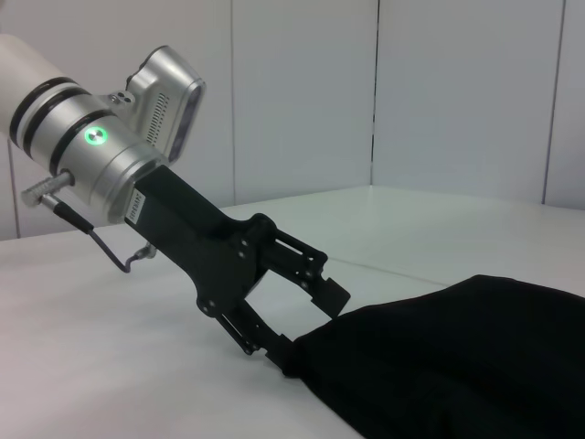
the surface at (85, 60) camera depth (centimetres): 86.0
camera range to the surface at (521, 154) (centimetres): 107.9
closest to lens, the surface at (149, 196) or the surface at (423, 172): surface at (149, 196)
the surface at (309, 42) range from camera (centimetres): 115.4
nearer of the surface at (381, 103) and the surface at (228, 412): surface at (228, 412)
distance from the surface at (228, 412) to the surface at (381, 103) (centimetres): 106.1
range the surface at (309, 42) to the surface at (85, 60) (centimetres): 47.4
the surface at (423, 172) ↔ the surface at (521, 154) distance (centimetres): 22.0
